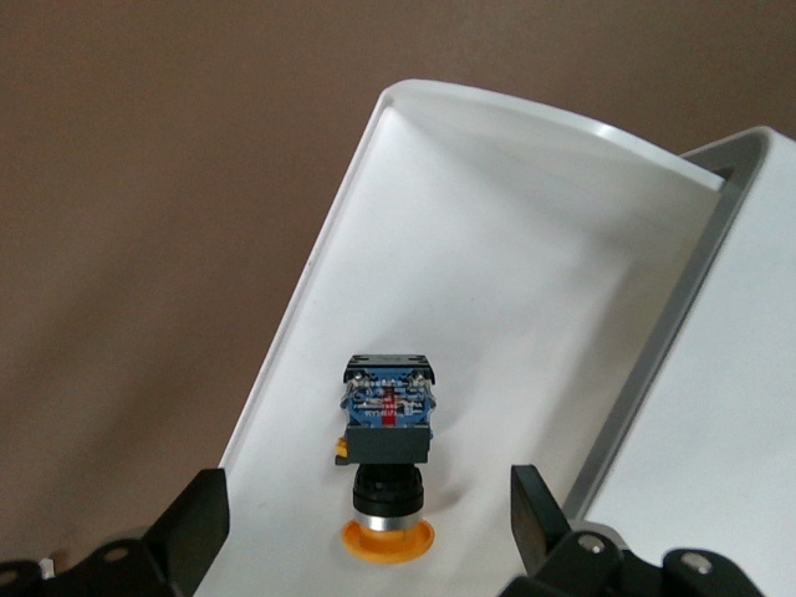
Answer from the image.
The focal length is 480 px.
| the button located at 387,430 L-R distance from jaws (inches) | 0.2 right |
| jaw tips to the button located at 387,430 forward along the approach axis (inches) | 1.2 |
